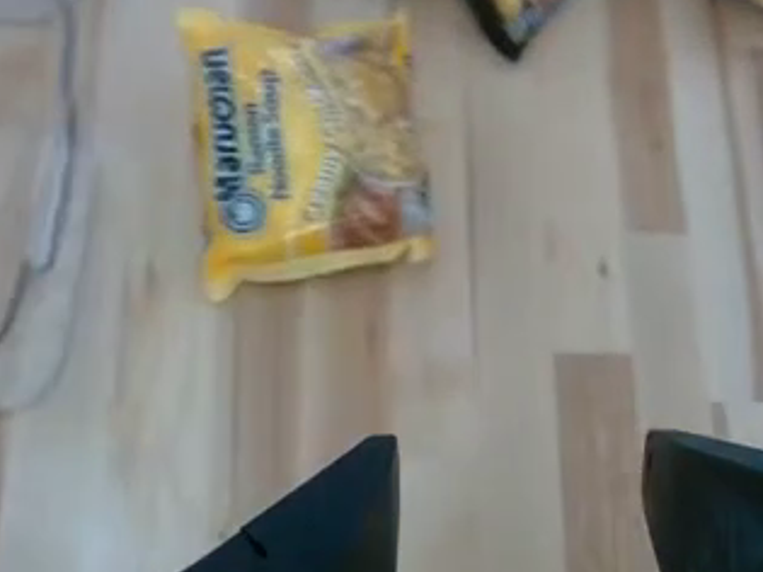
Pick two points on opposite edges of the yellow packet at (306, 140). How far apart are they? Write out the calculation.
True size ≈ 12.1 cm
Opposite edges: (296, 36), (320, 272)
Size in the image = √((320 - 296)² + (272 - 36)²) = 237 px
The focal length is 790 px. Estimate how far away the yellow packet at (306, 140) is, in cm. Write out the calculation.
Distance = focal length · true size / size in the image = 790 · 12.1 / 237 = 40.3 cm
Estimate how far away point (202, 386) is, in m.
0.378
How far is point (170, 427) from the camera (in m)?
0.370
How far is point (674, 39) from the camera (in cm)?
50.2
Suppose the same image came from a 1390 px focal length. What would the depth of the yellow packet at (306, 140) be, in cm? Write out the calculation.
Distance = focal length · true size / size in the image = 1390 · 12.1 / 237 = 71.0 cm
